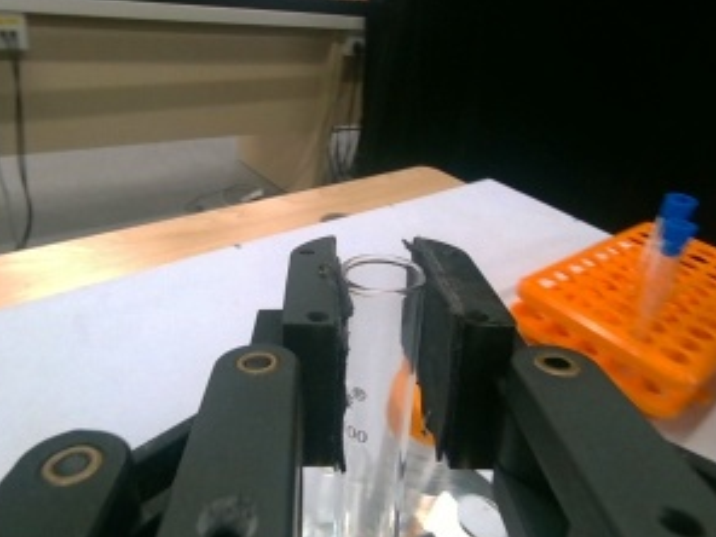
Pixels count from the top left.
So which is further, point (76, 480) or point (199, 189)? Point (199, 189).
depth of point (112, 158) 2.14 m.
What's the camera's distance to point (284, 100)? 1.82 m.
